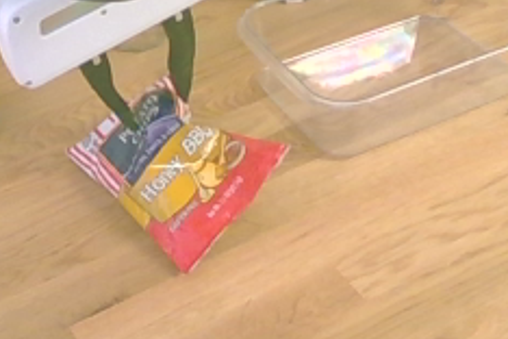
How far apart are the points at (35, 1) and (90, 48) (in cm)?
6.4
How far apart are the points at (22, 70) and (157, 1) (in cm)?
11.3
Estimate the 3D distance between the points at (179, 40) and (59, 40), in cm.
10.9
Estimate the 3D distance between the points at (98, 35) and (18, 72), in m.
0.065
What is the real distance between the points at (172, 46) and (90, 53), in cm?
8.4
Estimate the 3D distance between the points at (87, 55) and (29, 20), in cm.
6.1
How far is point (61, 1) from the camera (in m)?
0.605
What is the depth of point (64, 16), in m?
0.616
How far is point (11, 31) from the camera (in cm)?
59.8
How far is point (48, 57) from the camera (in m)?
0.626
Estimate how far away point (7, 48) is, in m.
0.605
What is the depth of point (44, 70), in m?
0.630
